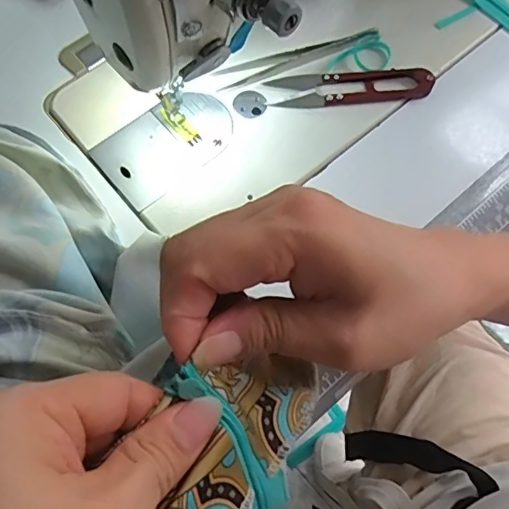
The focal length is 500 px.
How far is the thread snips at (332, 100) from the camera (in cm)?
36.1
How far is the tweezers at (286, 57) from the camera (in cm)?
37.2
